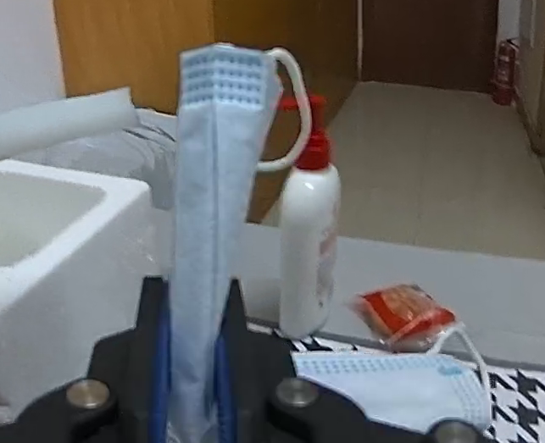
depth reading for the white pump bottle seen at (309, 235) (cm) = 39.0
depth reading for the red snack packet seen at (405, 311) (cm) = 43.2
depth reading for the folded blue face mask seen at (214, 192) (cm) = 10.3
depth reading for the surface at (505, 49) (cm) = 327.4
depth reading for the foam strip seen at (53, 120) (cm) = 17.2
